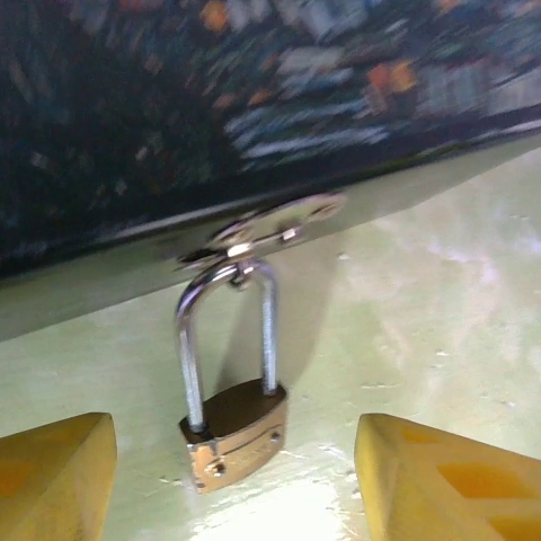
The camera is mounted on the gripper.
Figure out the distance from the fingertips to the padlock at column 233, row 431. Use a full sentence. The padlock at column 233, row 431 sits 1.8 cm from the gripper's fingertips.
